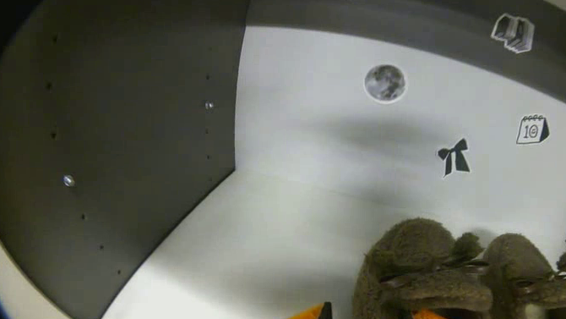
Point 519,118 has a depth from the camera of 19.2 centimeters.
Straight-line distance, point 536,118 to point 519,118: 2.1 centimeters.
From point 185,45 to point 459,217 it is 37.5 centimeters.
